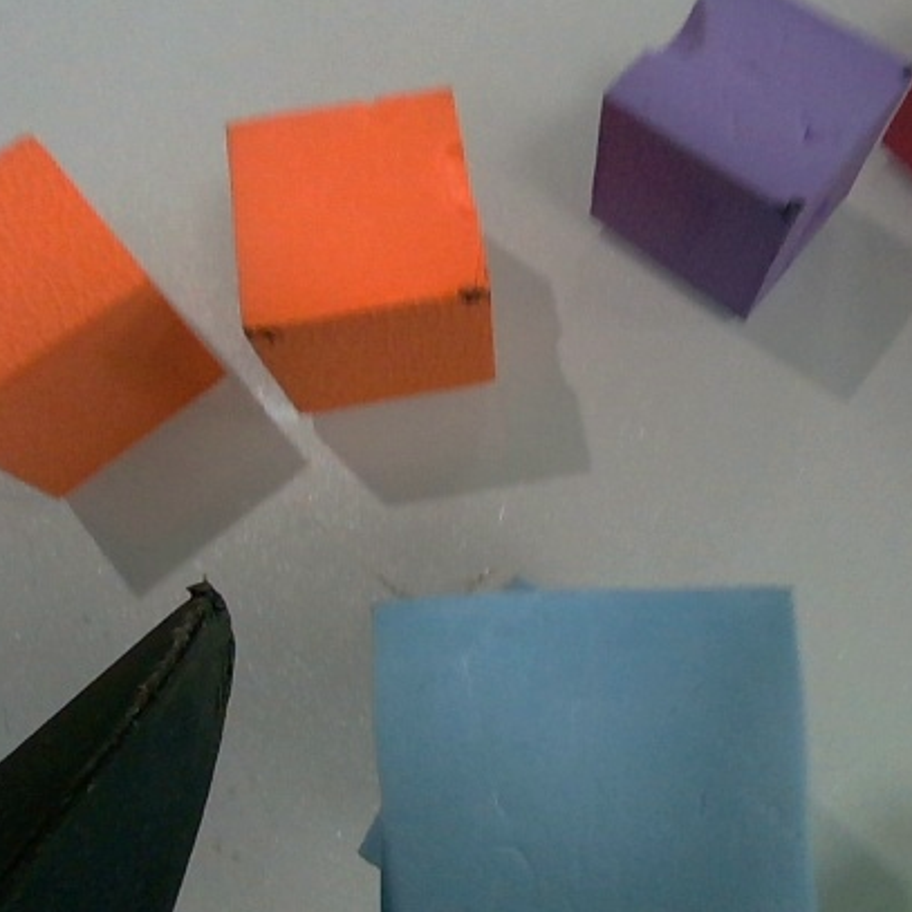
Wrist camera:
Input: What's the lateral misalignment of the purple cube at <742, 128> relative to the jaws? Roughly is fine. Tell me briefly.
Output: About 55 millimetres right, I think.
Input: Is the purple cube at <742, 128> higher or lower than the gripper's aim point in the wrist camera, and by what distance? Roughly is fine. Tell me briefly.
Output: Roughly 14 millimetres up.
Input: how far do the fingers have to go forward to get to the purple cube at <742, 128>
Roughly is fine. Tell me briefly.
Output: 150 millimetres in the pointing direction.
